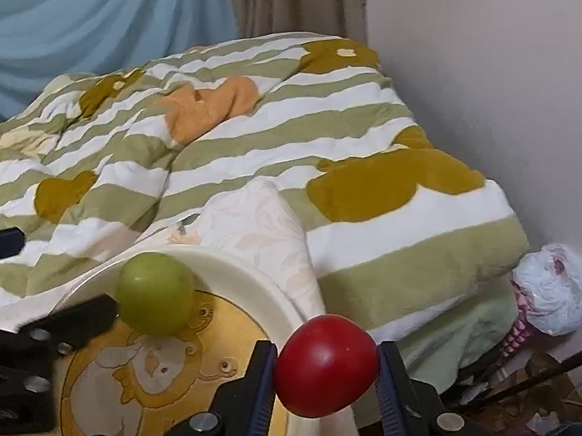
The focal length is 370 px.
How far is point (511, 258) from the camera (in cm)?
40.3
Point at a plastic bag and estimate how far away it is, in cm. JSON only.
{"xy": [552, 275], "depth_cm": 53.6}
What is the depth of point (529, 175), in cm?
59.6
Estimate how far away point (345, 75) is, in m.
0.753
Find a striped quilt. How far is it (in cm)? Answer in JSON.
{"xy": [109, 160], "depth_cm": 57.3}
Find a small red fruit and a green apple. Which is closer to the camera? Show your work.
Small red fruit: at (327, 363), depth: about 10.4 cm
Green apple: at (155, 286), depth: about 19.4 cm
Comparison: 10.4 < 19.4
Closer: small red fruit
